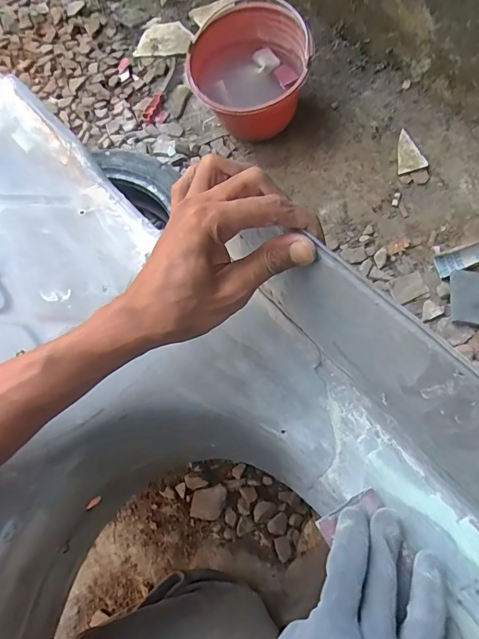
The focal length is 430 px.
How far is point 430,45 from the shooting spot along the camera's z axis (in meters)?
0.82

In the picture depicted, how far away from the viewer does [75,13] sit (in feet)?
3.81

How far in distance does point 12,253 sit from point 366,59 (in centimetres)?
87.5

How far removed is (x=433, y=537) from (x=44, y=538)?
0.32 metres

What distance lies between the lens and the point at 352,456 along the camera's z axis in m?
0.36

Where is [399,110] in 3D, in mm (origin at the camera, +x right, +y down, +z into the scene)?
(335, -438, 894)

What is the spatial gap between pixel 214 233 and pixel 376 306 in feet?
0.37

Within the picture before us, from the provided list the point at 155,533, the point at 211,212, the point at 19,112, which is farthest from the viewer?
the point at 155,533

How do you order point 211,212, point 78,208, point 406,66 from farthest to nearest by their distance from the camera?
point 406,66 → point 78,208 → point 211,212

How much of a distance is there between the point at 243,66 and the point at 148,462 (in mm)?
845

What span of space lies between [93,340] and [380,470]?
24.6cm

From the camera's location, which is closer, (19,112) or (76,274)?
(76,274)

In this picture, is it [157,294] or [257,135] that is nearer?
[157,294]

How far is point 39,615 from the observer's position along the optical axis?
1.286ft

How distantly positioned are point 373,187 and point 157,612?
800mm

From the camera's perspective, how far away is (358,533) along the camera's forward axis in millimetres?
300

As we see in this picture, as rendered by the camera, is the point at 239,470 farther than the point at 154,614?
Yes

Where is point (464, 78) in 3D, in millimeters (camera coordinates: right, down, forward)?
(431, -461, 813)

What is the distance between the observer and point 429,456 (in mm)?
328

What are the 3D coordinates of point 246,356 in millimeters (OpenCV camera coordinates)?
(7, 34, 387)

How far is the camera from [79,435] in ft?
1.16

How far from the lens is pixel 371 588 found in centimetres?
28.1

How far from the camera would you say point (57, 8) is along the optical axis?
1178 mm
